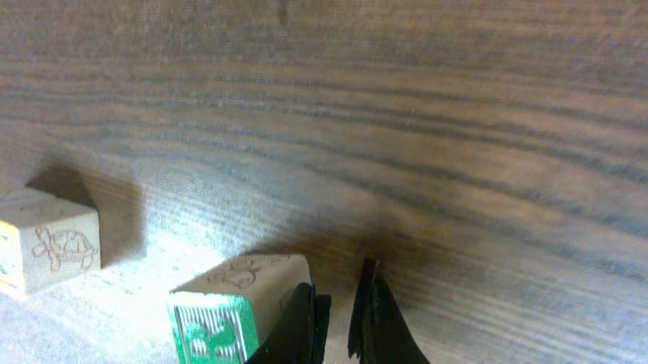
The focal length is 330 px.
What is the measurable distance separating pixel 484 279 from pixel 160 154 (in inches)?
4.63

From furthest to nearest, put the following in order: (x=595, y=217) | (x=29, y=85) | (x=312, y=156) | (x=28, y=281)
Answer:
(x=29, y=85) → (x=28, y=281) → (x=312, y=156) → (x=595, y=217)

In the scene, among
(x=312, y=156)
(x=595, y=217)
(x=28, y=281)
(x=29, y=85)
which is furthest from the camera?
(x=29, y=85)

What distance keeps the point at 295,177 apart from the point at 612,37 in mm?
83

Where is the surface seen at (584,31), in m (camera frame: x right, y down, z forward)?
(0.057, -0.032, 0.070)

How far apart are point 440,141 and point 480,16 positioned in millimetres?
31

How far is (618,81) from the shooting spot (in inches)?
2.74

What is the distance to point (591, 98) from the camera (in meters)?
0.072

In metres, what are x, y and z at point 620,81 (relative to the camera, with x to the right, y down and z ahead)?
(0.064, -0.021, 0.069)

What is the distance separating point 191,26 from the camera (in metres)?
0.111

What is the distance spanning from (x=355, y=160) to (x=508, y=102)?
4.1cm

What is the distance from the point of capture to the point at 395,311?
0.237 feet

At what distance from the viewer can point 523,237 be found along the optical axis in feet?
0.266

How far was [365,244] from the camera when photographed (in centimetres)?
9.8

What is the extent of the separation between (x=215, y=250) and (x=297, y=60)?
0.074 meters

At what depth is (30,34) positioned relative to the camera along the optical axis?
0.146m

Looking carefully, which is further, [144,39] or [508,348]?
[144,39]

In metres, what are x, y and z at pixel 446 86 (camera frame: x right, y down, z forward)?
(0.032, -0.024, 0.083)

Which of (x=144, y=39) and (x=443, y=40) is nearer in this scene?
(x=443, y=40)

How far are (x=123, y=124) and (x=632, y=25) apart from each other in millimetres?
158

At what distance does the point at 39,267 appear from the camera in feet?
0.420

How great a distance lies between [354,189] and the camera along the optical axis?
0.097 metres
